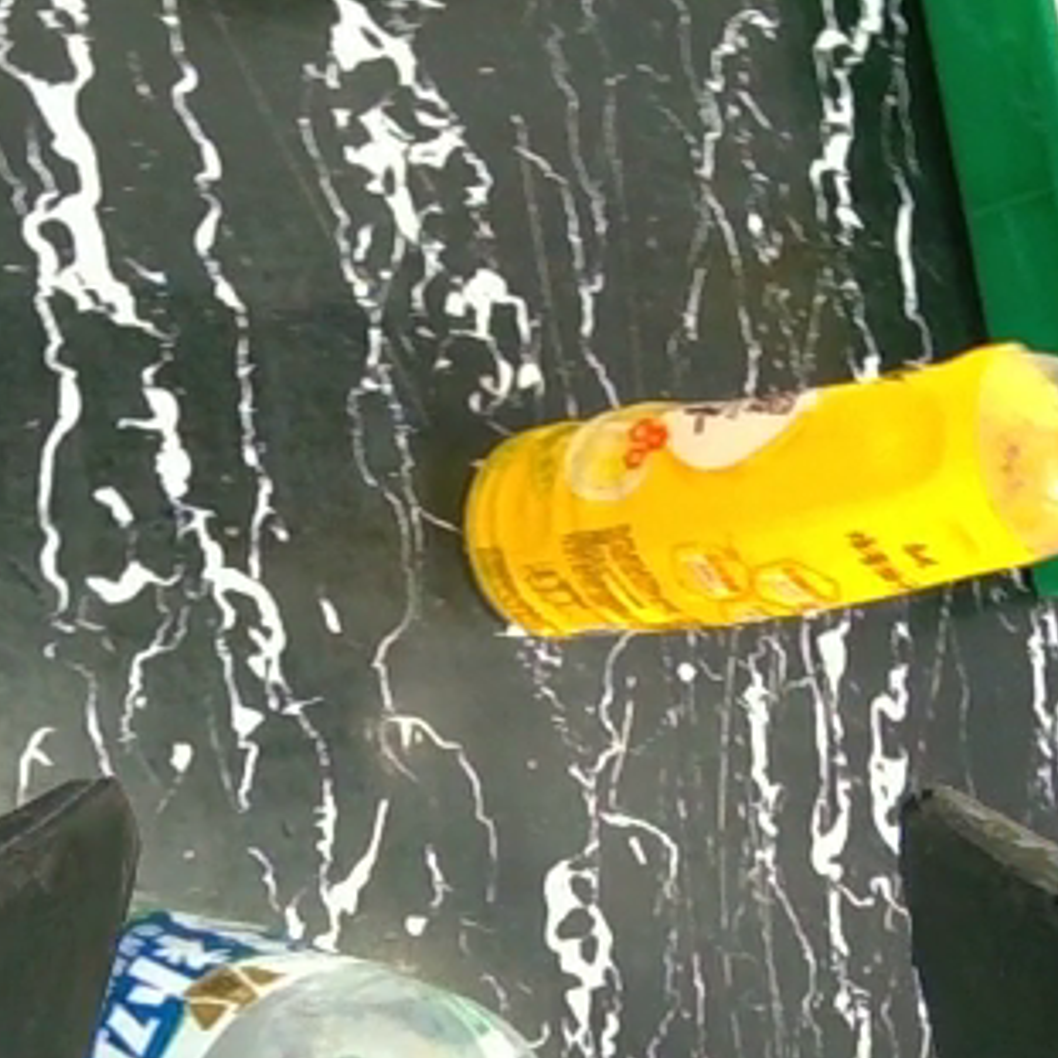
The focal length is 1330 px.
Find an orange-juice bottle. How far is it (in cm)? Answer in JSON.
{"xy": [845, 494], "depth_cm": 29.8}
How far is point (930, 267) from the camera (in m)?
0.567
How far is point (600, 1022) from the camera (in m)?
0.438
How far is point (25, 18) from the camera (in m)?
0.334
